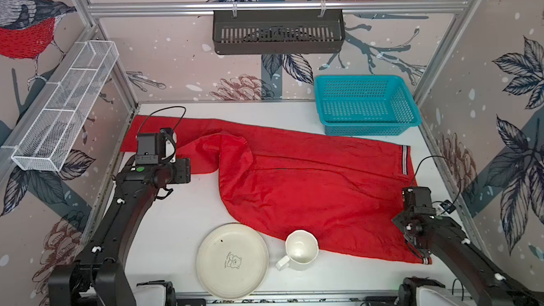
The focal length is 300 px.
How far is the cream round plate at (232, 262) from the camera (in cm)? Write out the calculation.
Opposite edges: (199, 245), (265, 278)
Real span ~ 20.7 cm
Span in the image = sqrt((265 - 199)**2 + (278 - 245)**2) = 74 px
Depth = focal length * real span / span in the image = 300 * 20.7 / 74 = 83.9 cm
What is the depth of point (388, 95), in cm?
122.1
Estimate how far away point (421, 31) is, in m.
1.048
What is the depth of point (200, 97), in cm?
129.2
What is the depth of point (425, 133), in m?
1.193
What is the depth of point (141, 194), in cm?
55.4
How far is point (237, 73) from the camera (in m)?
1.208
